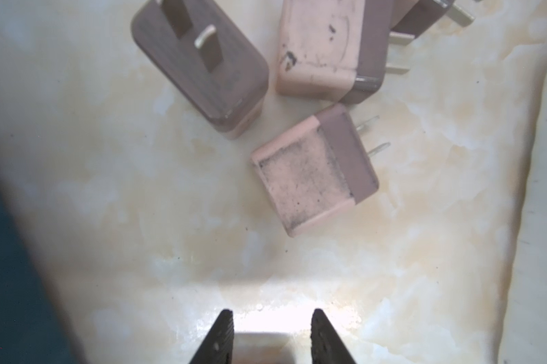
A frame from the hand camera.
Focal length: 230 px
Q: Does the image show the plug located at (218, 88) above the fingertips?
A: yes
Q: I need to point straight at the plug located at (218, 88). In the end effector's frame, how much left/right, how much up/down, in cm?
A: left: 1.8 cm / up: 8.3 cm
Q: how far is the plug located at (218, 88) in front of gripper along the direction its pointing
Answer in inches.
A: 0.7 in
